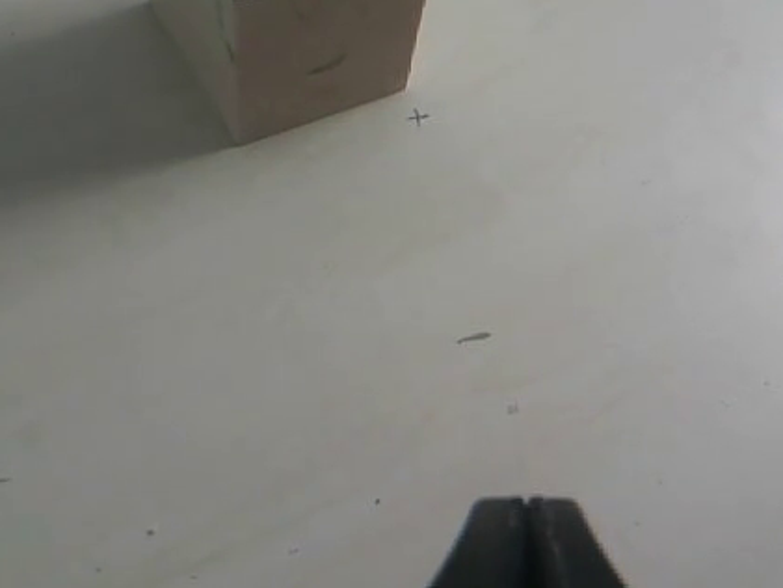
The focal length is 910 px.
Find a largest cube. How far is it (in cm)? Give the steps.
Pixel: (291, 47)
Endpoints: (170, 29), (417, 29)
Size in the image = 417 - 170 = 247 px
Actual size ~ 9.7 cm
Depth = focal length * actual size / size in the image = 910 * 9.7 / 247 = 35.7 cm
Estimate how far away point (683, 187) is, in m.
0.414
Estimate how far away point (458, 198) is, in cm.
38.0
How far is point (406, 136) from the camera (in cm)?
38.8
